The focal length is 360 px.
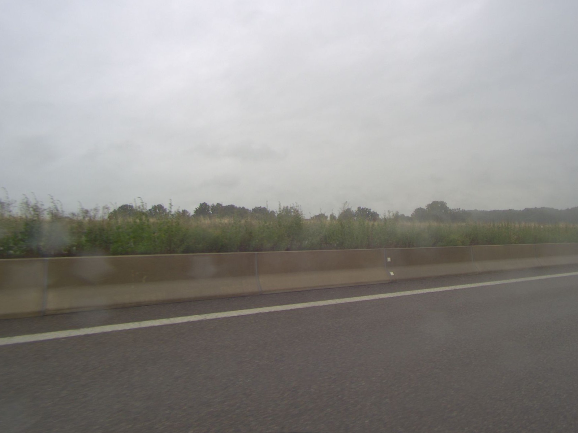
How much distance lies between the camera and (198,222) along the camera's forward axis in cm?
756

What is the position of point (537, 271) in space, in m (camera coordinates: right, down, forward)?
(7.37, 1.57, 10.32)

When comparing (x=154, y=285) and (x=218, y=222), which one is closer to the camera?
(x=154, y=285)

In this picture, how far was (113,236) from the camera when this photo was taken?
281 inches

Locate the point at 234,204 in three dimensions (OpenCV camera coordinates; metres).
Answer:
(-1.15, -0.25, 7.66)

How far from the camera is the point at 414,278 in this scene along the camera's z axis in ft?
29.6

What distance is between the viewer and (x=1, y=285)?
5293 mm

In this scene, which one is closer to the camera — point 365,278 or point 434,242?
point 365,278

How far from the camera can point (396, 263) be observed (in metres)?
9.02

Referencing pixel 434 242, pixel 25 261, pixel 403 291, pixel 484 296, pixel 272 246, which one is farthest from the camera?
pixel 434 242

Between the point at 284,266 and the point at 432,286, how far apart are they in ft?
11.1

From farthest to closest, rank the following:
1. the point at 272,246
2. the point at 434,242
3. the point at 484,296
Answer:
1. the point at 434,242
2. the point at 272,246
3. the point at 484,296

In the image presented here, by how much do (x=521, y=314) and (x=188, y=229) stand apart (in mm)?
6104

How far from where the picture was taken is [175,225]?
7.41 metres

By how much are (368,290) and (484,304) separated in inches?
85.5

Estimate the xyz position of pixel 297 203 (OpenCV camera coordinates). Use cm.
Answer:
(20, -30, 866)

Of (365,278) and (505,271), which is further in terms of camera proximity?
(505,271)

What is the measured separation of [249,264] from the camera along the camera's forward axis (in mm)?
7135

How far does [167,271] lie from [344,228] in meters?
4.38

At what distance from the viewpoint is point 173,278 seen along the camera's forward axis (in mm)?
6462

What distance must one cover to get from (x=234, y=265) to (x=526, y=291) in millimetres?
6196

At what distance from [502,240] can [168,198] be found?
10965 mm

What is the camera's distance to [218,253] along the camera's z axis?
22.9 feet
